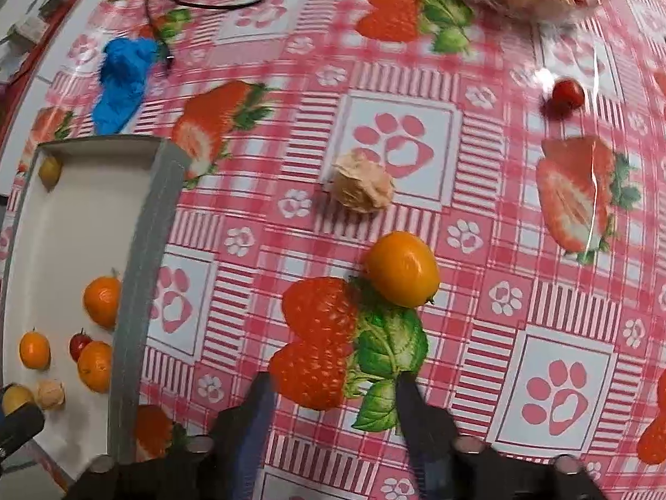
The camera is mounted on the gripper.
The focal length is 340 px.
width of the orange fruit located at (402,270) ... 0.038 m
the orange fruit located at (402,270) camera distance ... 0.152 m
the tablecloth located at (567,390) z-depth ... 0.153 m
